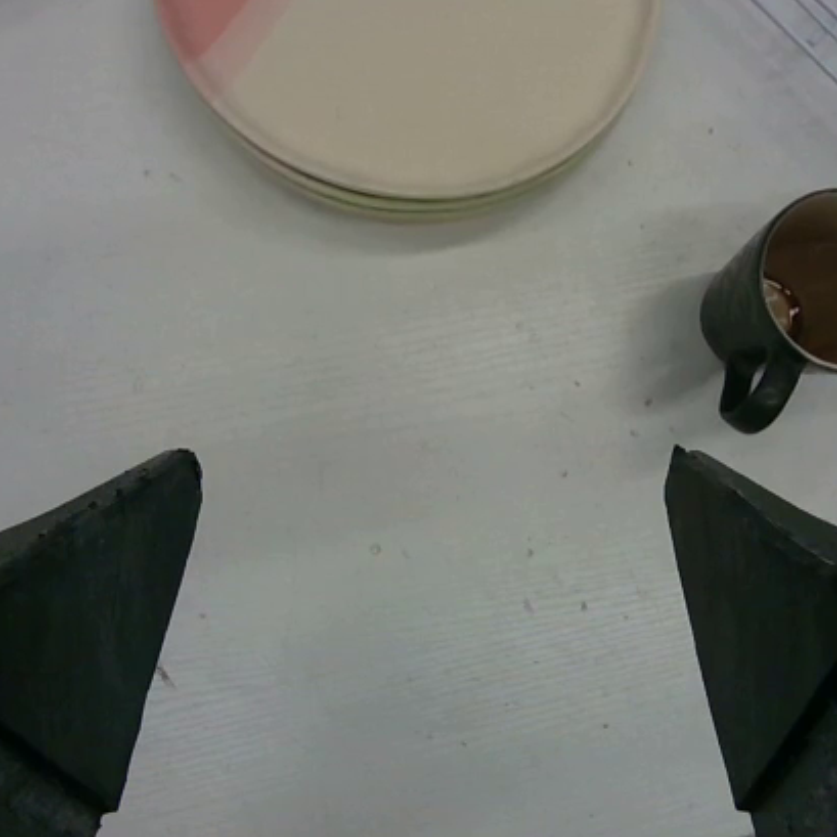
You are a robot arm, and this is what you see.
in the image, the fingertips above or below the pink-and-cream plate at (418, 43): below
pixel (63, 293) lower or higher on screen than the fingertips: higher
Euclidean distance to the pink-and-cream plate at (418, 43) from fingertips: 23.7cm
